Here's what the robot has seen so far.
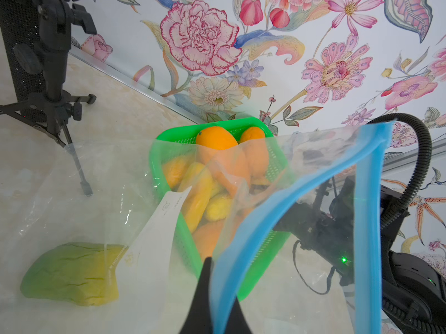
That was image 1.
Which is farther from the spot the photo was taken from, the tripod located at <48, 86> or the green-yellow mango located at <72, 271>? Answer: green-yellow mango
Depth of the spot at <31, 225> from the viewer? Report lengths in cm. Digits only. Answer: 22.6
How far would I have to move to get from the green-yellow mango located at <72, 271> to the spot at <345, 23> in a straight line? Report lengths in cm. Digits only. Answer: 56.7
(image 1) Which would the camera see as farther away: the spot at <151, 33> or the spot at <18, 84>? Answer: spot at <151, 33>
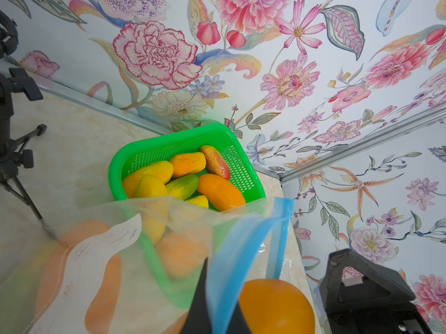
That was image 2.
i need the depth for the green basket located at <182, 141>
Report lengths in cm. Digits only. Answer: 40.1
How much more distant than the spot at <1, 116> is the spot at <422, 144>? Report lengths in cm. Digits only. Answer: 51.2
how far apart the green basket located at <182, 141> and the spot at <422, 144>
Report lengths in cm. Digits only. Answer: 80.1
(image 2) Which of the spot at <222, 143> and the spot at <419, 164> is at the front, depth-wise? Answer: spot at <222, 143>
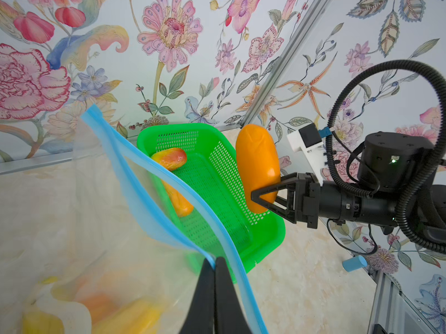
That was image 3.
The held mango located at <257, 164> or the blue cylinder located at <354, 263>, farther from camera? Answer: blue cylinder
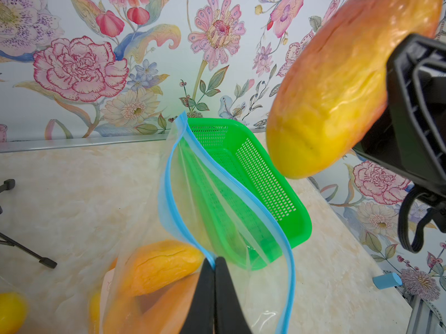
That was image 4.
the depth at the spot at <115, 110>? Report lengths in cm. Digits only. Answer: 45.2
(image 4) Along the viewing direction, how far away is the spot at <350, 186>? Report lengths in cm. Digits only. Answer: 73.7
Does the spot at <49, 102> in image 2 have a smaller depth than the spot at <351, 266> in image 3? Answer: Yes
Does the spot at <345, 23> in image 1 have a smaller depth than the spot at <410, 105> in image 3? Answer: Yes
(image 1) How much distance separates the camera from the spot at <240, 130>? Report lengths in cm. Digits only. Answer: 46.0
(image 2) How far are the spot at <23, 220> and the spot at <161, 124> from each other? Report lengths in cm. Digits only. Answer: 33.2
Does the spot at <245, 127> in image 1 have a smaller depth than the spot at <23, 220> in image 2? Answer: No
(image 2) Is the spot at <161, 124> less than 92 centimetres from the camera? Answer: Yes
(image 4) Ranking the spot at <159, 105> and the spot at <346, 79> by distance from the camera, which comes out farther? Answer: spot at <159, 105>
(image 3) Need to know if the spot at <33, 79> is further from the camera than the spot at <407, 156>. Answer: Yes
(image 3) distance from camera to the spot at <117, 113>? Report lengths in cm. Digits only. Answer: 45.6
